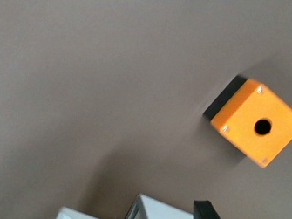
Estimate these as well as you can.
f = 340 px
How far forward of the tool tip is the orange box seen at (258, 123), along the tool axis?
23.0 centimetres
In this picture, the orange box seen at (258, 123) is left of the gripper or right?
right
